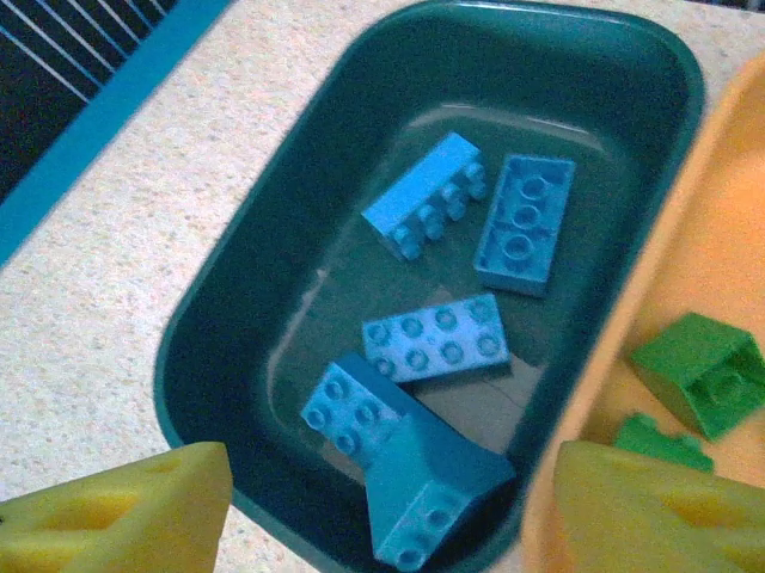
Is the dark teal tub at column 257, row 256 right of the gripper or left of it? left
Tell me whether the orange-yellow tub at column 705, row 215 is left or right of the end effector. right
Is the pointing axis of your fingers within 2 cm of the light blue brick? Reply YES or NO. NO
If the end effector travels 6 cm straight along where it's pointed, does it stop short of the orange-yellow tub at column 705, row 215? Reply YES or NO. YES
remaining fingertip advance to the light blue brick in cm? 3.1
In the gripper's own coordinates, how far up or down is the orange-yellow tub at column 705, row 215 from its approach axis in cm? Count up as positive. 1.1
